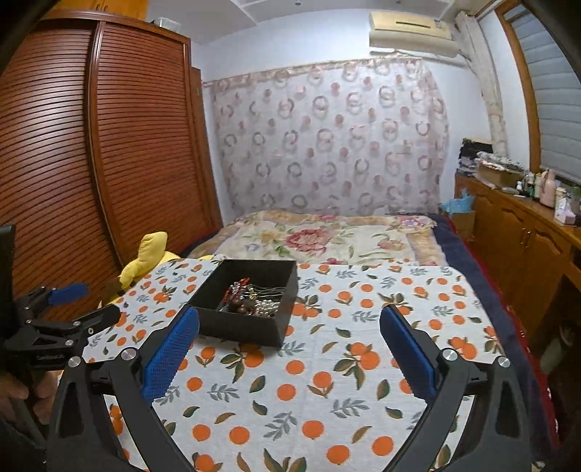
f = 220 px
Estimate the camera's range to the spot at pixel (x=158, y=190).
~0.98m
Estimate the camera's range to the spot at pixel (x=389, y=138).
~1.73m
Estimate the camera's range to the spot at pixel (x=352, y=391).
~0.19m
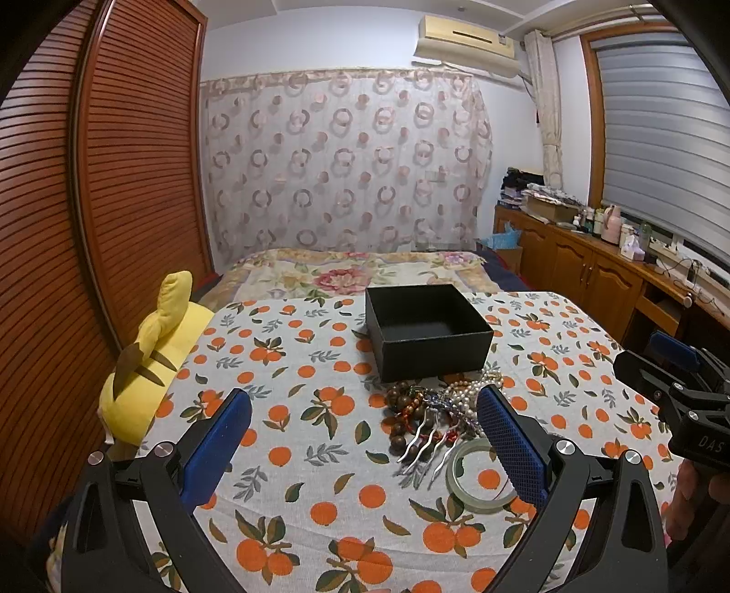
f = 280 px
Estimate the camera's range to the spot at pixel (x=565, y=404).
~0.25m
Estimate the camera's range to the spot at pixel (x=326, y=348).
~0.36m
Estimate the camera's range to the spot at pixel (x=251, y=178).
~1.87m
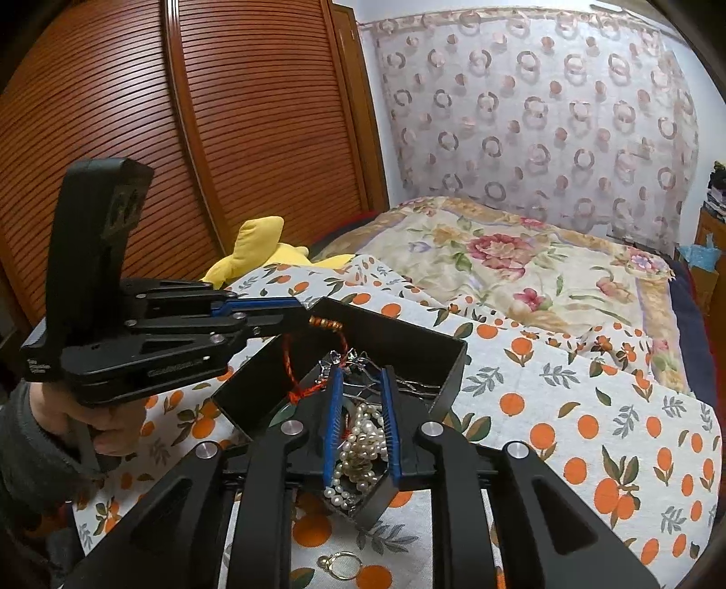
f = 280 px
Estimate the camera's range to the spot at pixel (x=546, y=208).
~1.50m
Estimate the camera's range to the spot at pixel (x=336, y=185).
~1.11m
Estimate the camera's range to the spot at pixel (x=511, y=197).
~1.63m
